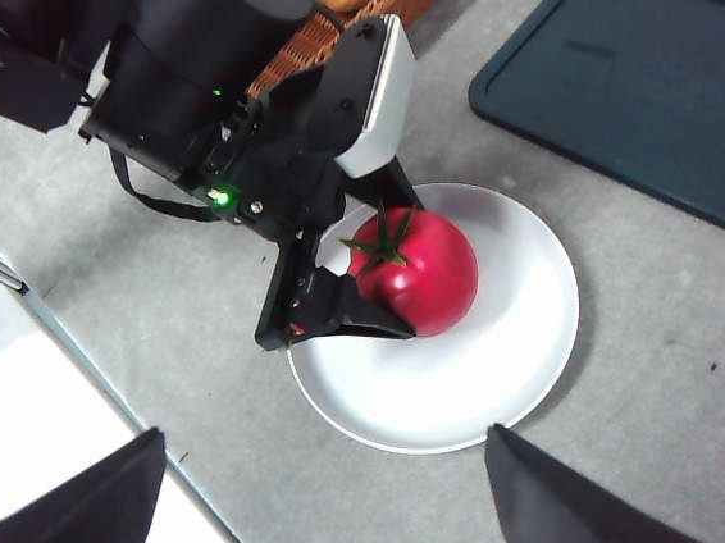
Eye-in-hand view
Prompt: Are my finger tips less than 28 cm off from the tomato seen at (413,265)?
Response: Yep

Prompt: What is the current distance between the fingertips and the white plate seen at (415,396), in centimeters? Roughly is fine. Answer in a sentence.
Response: It measures 25 cm.

